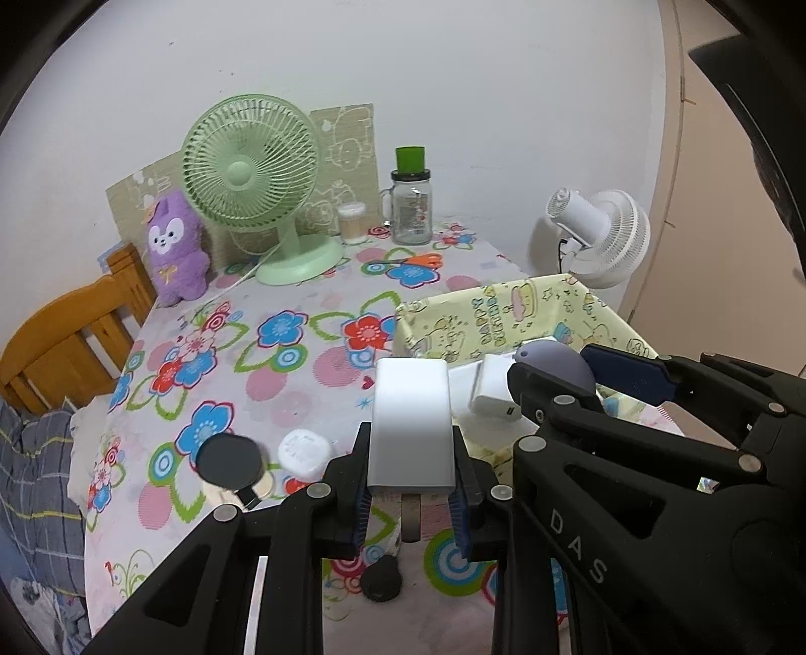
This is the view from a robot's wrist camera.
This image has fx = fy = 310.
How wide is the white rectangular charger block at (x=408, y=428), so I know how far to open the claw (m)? 0.024 metres
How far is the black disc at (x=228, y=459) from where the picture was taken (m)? 0.232 metres
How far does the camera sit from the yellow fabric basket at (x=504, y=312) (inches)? 11.4 inches
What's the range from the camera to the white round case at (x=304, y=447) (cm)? 24.9 centimetres
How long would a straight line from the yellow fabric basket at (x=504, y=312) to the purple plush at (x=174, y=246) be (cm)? 55.7 centimetres
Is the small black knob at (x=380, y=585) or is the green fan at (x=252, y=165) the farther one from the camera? the green fan
